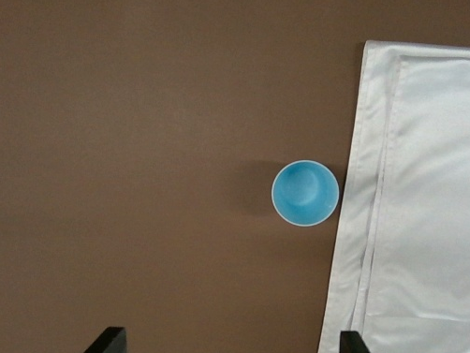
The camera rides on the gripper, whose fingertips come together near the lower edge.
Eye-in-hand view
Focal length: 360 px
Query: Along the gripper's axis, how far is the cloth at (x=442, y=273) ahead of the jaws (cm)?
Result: approx. 34 cm
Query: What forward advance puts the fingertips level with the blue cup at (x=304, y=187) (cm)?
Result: approx. 34 cm
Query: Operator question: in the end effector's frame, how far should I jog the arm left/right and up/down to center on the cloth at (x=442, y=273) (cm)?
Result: right 27 cm, down 6 cm
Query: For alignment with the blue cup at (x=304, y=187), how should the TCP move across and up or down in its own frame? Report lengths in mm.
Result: right 75 mm, up 63 mm
